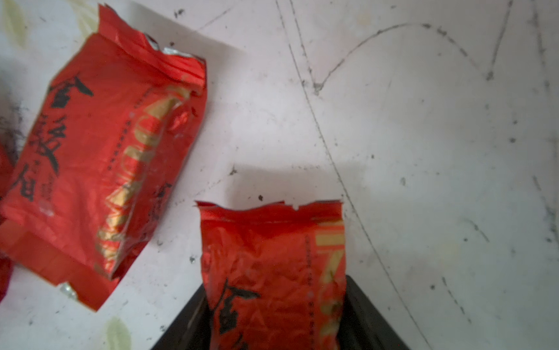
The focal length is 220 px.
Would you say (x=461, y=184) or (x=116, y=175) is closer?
(x=116, y=175)

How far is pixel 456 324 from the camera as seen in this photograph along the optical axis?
0.099 m

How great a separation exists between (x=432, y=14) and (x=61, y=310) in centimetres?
21.5

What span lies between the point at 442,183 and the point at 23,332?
0.691 ft

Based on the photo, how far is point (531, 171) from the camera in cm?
9.4

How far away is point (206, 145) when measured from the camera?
0.328ft

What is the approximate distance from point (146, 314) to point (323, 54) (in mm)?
140

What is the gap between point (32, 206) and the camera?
0.264ft

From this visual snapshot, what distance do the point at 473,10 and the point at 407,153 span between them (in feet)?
0.204

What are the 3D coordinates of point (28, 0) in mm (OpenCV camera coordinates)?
(-123, -79, 100)

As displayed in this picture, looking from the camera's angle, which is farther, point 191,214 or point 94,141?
point 191,214

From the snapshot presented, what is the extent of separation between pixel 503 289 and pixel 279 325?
0.099 metres

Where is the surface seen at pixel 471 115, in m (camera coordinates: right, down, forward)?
(0.081, -0.024, 0.094)

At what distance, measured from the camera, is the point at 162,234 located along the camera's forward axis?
4.07 inches

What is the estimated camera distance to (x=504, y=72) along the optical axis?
0.092m

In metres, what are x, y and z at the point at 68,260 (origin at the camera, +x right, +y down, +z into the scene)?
(-0.083, 0.031, 0.085)

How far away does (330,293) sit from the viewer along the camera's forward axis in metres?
0.075

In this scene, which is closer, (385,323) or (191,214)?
(385,323)

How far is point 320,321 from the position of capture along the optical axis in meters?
0.074

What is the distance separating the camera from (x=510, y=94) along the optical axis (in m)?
0.092

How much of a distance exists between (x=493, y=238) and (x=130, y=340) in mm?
171
